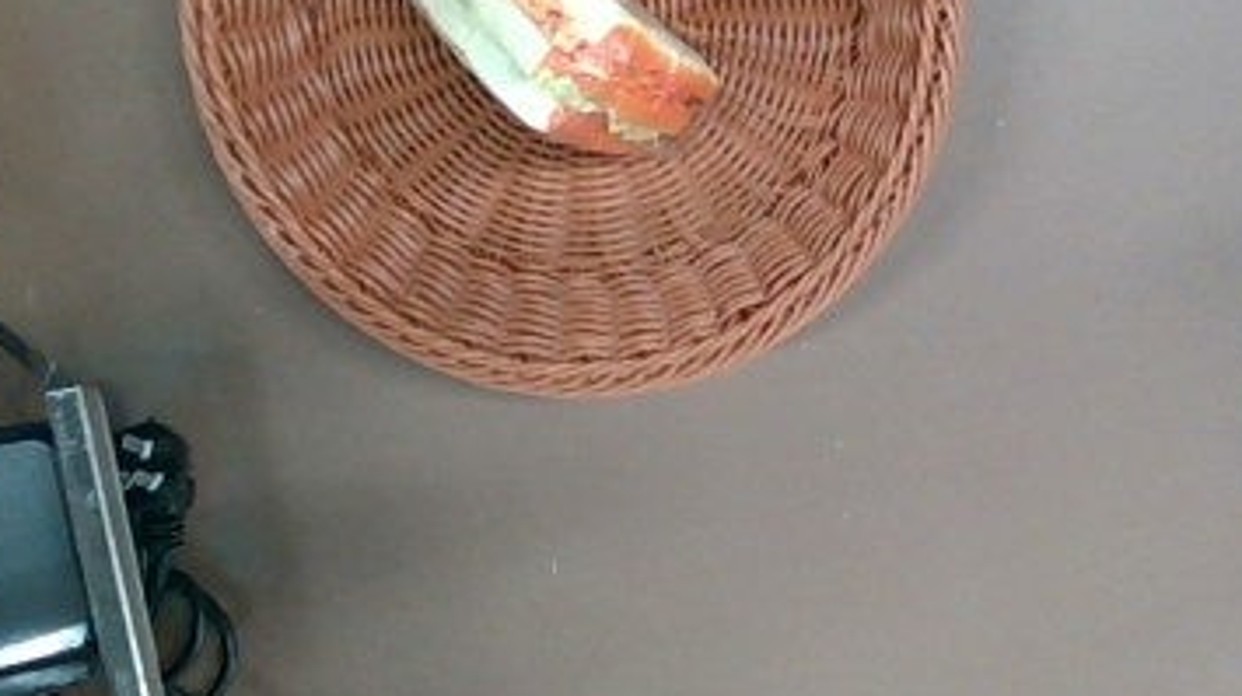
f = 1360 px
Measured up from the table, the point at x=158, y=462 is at 23mm.
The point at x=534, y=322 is 31mm above the table.
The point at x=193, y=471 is 0mm above the table.
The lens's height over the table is 572mm.
